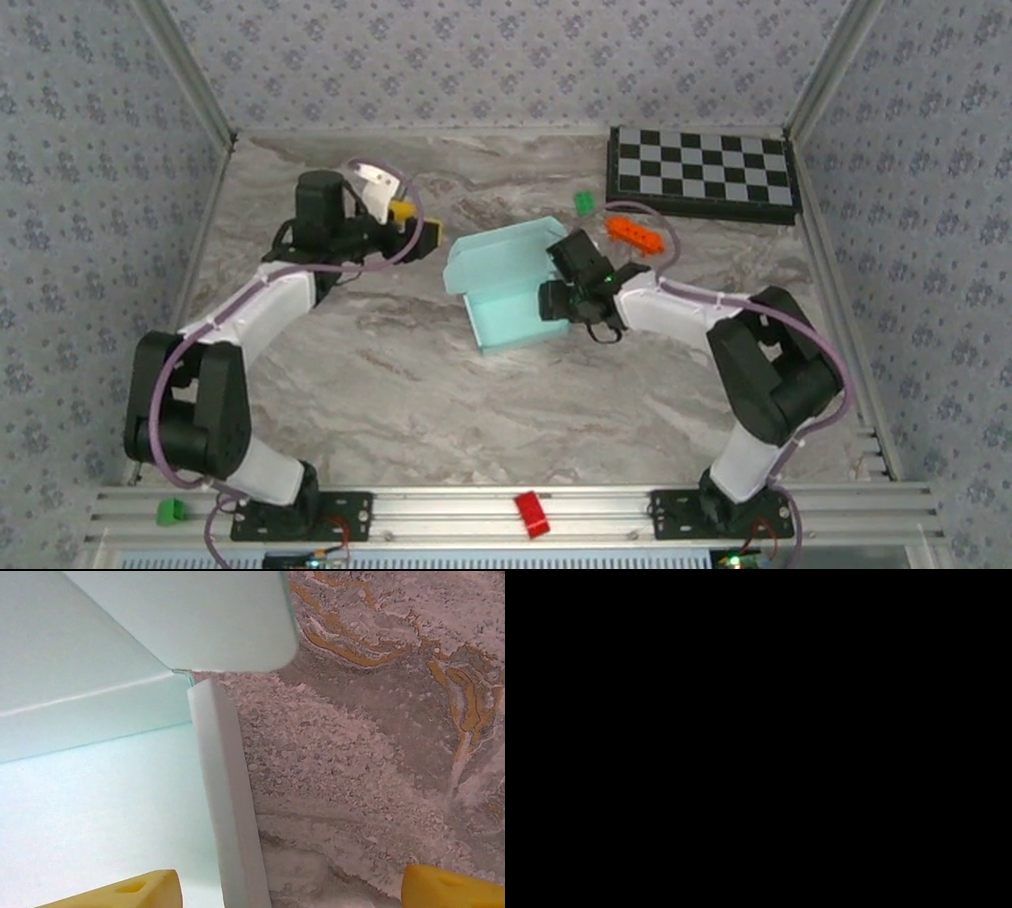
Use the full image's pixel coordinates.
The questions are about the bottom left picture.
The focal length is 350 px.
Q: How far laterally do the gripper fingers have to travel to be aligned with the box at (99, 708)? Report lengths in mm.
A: 55 mm to the left
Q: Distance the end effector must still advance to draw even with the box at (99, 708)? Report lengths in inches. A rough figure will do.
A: 1 in
